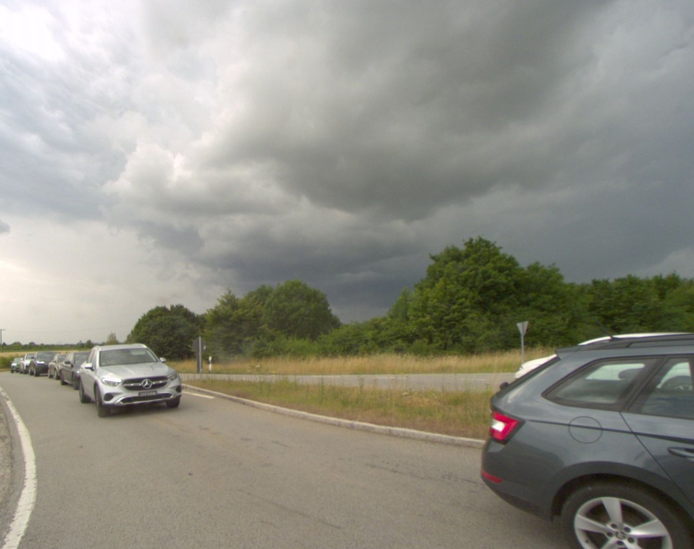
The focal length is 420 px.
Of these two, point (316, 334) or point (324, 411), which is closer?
point (324, 411)

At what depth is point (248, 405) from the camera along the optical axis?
31.1 feet

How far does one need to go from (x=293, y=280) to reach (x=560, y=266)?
2189 centimetres

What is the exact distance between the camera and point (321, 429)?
23.4ft

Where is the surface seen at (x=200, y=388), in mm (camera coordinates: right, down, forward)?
(-4767, 3640, 12584)

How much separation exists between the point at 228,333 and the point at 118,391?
26.6 m

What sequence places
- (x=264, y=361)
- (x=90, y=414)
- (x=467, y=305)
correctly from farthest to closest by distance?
(x=467, y=305)
(x=264, y=361)
(x=90, y=414)

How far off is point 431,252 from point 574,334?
43.0 ft

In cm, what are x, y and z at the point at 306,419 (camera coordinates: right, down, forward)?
(-79, 276, 762)

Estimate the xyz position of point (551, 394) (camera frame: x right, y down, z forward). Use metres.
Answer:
(1.36, 0.83, 3.04)

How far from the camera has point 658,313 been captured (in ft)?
119

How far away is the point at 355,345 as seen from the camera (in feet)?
108

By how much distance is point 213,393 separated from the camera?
1160 centimetres

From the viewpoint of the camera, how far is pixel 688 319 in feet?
119

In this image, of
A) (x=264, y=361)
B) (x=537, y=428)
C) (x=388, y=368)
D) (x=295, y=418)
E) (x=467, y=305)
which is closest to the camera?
(x=537, y=428)

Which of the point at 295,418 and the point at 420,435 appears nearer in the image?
the point at 420,435

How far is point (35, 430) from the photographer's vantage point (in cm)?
741

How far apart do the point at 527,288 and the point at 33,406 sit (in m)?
34.5

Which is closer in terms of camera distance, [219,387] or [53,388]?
[219,387]

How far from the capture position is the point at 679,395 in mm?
2690

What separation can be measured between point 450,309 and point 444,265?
5.89 meters

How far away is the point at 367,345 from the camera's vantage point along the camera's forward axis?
3253 cm

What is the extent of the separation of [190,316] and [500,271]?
40.5 metres
